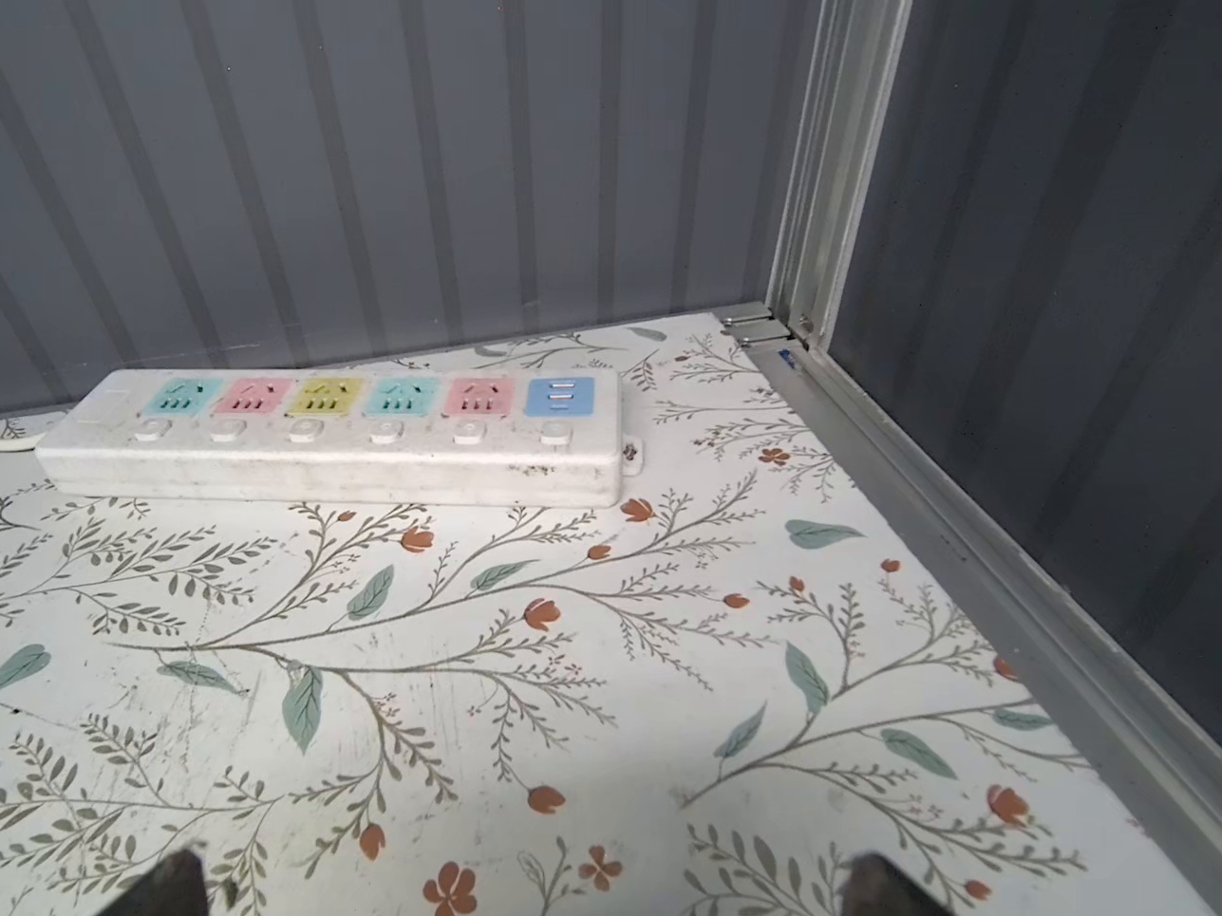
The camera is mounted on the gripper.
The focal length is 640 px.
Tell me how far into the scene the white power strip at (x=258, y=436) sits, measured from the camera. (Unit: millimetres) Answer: 324 mm
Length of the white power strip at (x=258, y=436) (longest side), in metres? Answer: 0.297 m
